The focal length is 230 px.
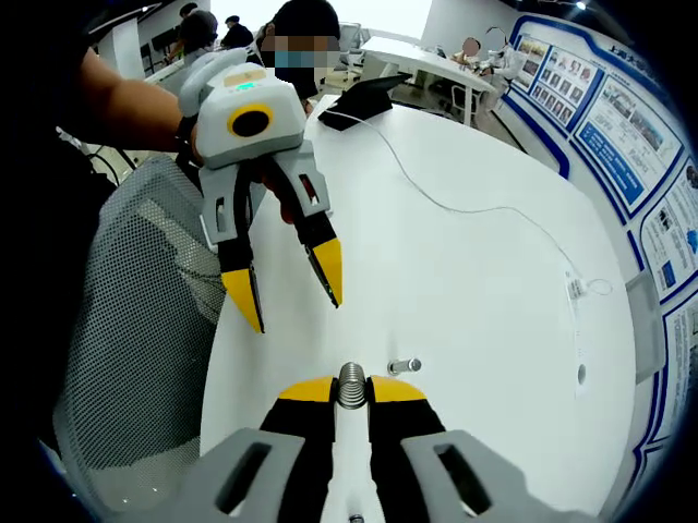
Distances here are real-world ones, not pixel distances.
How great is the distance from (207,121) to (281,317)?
0.20m

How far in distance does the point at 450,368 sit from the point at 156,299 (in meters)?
0.33

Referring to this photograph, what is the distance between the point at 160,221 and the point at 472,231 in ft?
1.37

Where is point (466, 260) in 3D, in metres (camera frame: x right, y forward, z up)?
(0.161, 0.299, 0.011)

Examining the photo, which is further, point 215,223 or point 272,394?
point 272,394

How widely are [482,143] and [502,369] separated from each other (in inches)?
22.69

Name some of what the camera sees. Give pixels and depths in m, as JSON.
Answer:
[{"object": "bare pin", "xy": [406, 365], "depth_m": 0.176}, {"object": "spring", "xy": [349, 377], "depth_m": 0.115}]

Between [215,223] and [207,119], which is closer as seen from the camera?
[207,119]

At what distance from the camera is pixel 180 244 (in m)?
0.20

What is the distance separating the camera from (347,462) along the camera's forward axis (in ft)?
0.56

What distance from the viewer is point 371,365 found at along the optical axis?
0.22m

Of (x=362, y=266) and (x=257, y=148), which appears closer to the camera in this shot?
(x=257, y=148)

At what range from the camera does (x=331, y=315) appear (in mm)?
243

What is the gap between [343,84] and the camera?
226.9cm

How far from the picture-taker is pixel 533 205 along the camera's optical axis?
40.5 centimetres

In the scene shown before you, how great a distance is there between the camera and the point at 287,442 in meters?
0.05

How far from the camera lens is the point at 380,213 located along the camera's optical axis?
0.32 meters

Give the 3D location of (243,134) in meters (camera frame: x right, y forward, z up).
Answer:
(-0.067, 0.112, 0.082)
